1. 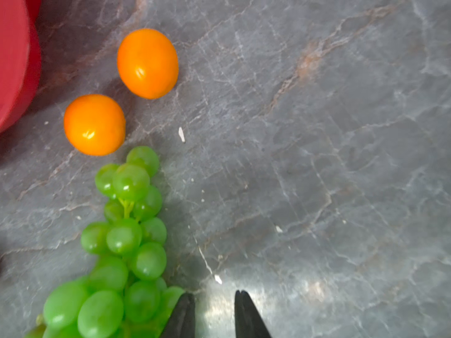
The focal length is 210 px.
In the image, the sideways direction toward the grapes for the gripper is left.
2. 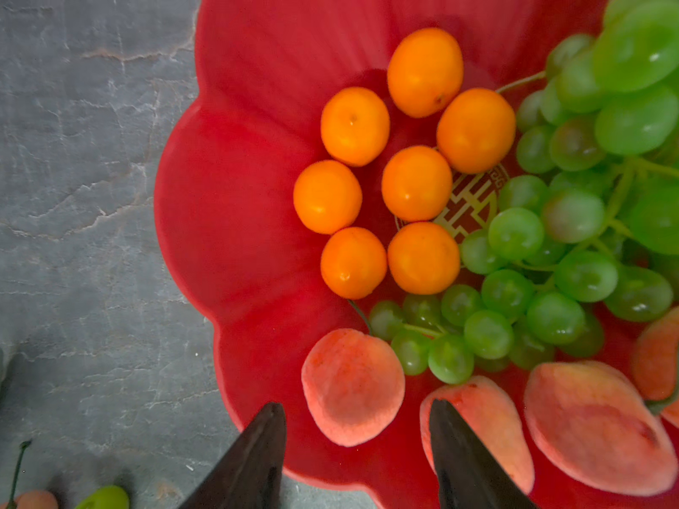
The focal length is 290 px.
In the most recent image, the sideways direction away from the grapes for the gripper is left.
